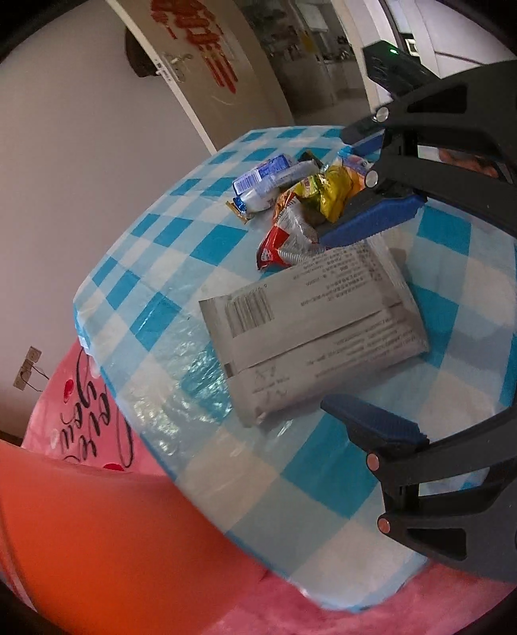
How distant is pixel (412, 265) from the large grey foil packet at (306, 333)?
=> around 11.7 cm
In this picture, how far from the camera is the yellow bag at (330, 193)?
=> around 19.3 cm
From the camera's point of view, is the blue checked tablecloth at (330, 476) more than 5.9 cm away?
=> yes
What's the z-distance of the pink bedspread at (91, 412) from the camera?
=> around 35.7 cm
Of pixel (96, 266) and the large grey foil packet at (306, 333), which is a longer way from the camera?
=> pixel (96, 266)
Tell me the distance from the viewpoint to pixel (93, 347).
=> around 26.6 cm
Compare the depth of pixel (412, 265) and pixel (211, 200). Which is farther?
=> pixel (211, 200)
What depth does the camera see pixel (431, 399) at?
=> around 12.2 cm
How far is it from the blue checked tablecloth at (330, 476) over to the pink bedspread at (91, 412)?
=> around 43.6 cm
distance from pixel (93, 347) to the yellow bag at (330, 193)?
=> around 32.7 cm
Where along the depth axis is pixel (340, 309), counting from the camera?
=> around 14.7 cm
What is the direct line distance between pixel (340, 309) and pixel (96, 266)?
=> around 46.0 cm
